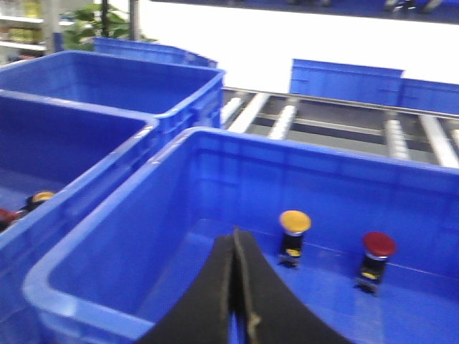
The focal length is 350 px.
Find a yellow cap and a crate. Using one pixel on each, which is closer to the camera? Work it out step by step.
Yellow cap: at (295, 221), depth ≈ 46.0 cm
Crate: at (362, 84), depth ≈ 139.0 cm
Comparison: 46.0 < 139.0
Closer: yellow cap
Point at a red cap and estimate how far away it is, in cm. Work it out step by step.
Location: (380, 244)
Edge pixels: (363, 244), (395, 244)
Span in pixels = 395 - 363 = 32 px
Physical span ≈ 3.7 cm
Distance = focal length * physical span / span in pixels = 350 * 3.7 / 32 = 40.5 cm
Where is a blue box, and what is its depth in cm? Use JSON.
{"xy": [110, 279], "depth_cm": 35.0}
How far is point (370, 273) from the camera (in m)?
0.440
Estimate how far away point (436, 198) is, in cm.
43.9
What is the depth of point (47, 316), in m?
0.247
